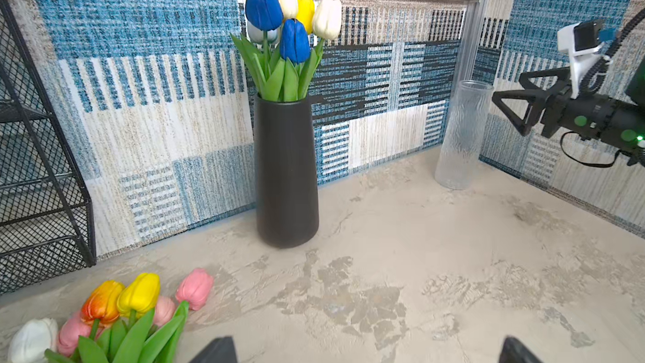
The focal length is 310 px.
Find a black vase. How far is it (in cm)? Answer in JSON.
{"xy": [282, 120], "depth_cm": 39.0}
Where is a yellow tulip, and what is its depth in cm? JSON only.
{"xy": [139, 297], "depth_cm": 32.0}
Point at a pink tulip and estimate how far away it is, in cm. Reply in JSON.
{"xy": [194, 291], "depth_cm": 36.9}
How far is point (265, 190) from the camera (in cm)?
43.6
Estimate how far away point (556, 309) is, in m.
0.419
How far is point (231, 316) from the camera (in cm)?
37.8
